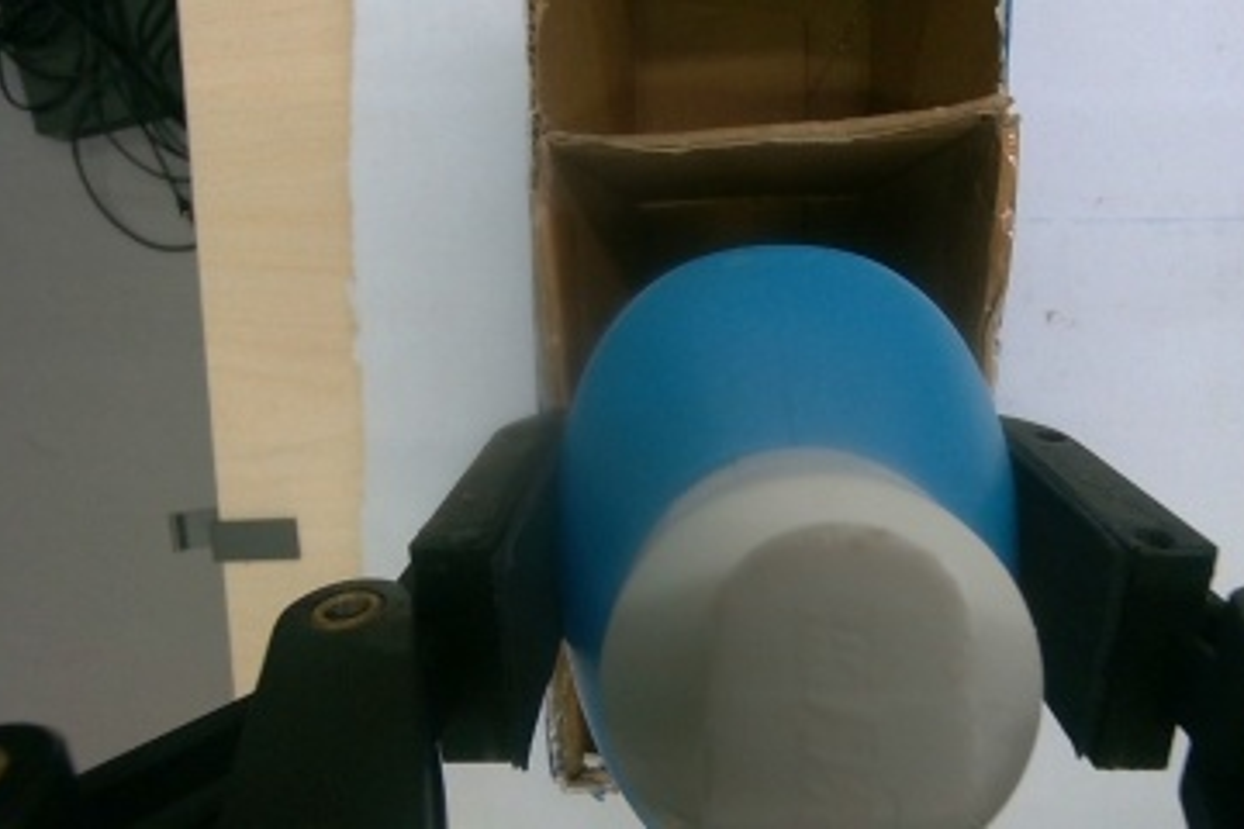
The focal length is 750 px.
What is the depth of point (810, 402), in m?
0.08
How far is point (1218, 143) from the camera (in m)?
0.30
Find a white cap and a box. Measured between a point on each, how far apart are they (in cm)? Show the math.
White cap: pixel (820, 664), depth ≈ 5.8 cm
Box: pixel (875, 98), depth ≈ 28.1 cm
Difference across the image ≈ 15.0 cm
Depth difference = 28.1 - 5.8 = 22.3 cm
Distance = √(difference across the image² + depth difference²) = √(15.0² + 22.3²) = 26.9 cm
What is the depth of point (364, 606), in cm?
6.9
